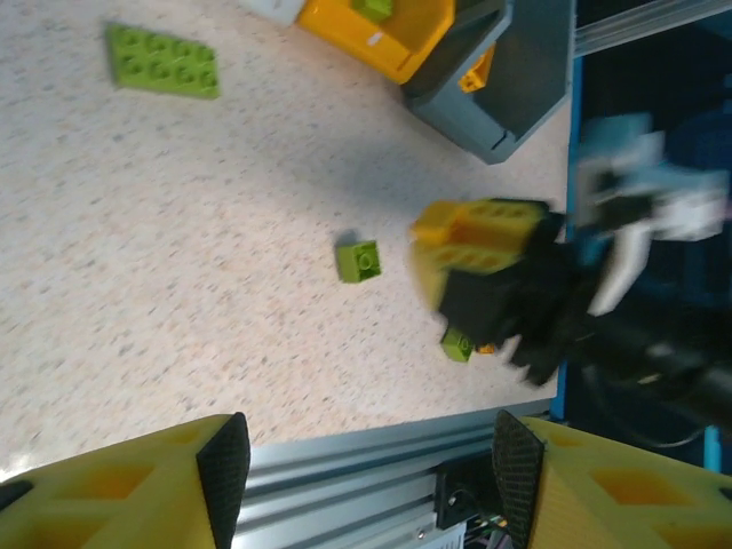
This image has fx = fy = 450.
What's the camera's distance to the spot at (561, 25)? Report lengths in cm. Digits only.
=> 48.5
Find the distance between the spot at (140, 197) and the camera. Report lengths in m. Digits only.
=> 0.267
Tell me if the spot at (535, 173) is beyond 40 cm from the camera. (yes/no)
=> Yes.
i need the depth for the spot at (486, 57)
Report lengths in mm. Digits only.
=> 498
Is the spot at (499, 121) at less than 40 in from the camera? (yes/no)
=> Yes.
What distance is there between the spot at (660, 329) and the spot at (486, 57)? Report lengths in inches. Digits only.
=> 15.5
